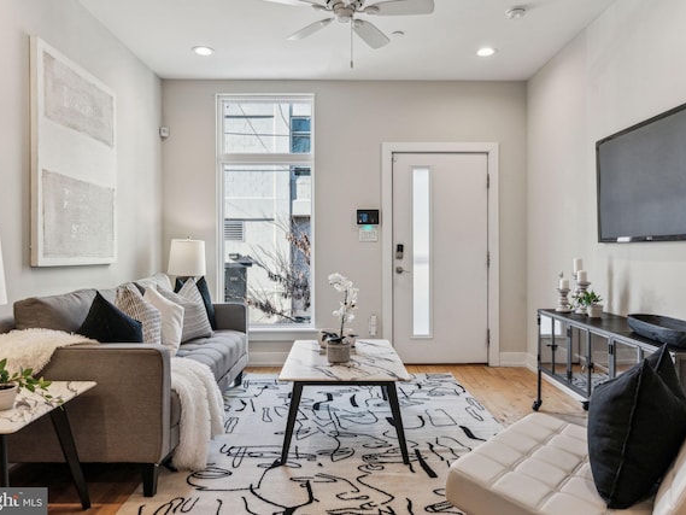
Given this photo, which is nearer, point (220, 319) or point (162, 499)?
point (162, 499)

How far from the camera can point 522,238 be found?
4651 mm

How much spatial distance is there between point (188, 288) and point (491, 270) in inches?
111

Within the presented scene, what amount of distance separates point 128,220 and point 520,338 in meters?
3.72

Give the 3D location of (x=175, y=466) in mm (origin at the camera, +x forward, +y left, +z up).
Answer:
(2395, 838, -1044)

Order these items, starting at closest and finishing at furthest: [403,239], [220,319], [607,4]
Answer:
[607,4] → [220,319] → [403,239]

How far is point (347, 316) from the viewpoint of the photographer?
2978mm

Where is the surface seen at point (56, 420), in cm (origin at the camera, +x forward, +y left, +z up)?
(195, 116, -66)

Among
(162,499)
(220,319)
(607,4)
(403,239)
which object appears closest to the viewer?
(162,499)

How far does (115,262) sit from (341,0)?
2.44 m

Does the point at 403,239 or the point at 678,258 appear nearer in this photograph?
the point at 678,258

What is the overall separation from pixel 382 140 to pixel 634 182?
2.35m

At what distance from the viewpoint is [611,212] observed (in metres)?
3.08

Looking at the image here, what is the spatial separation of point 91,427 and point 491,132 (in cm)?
411

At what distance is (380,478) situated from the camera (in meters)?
2.31

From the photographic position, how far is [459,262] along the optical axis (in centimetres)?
466

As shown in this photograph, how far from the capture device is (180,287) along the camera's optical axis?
158 inches

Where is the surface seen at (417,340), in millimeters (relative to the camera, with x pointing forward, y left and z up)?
(4674, -736, -818)

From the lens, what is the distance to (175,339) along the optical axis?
3.01m

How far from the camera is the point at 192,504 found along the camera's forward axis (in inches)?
82.1

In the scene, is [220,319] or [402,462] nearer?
[402,462]

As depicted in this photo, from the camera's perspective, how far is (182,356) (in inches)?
116

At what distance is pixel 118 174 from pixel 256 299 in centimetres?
176
